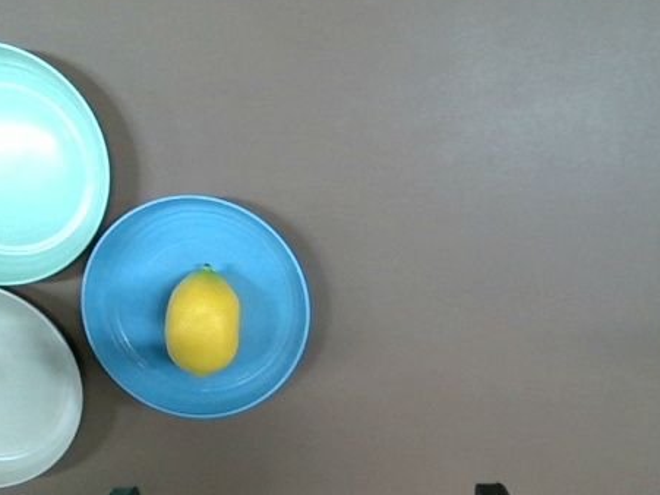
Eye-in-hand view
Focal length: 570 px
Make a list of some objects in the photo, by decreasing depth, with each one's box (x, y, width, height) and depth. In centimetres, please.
1. blue plate: [82, 195, 228, 222], 49.7 cm
2. yellow lemon: [165, 265, 75, 111], 44.8 cm

